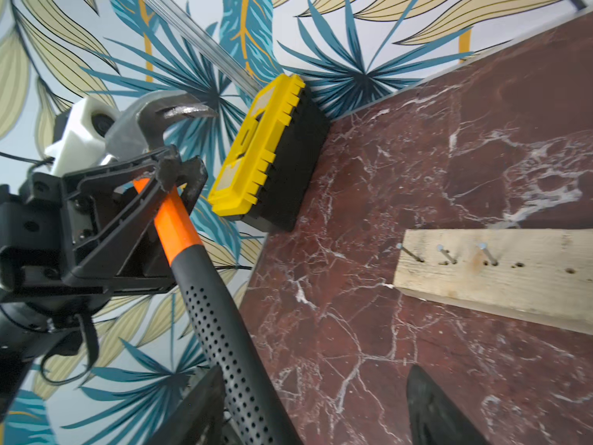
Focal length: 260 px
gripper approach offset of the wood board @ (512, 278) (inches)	6.0
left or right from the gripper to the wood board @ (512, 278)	right
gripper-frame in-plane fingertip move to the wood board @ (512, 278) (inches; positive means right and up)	7.8, -2.7
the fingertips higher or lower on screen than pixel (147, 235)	lower
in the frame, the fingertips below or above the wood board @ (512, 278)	below
